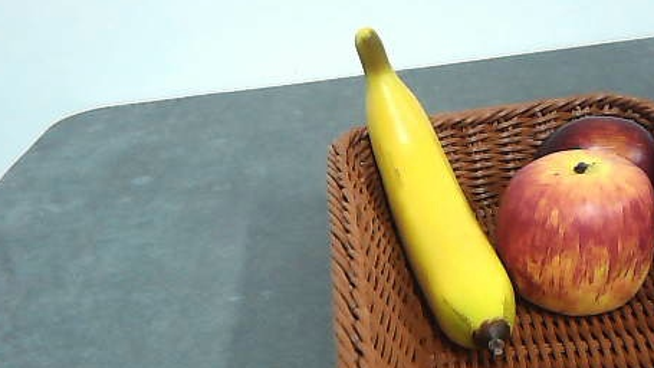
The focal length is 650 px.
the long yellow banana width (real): 37mm
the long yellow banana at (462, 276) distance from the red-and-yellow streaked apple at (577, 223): 54mm
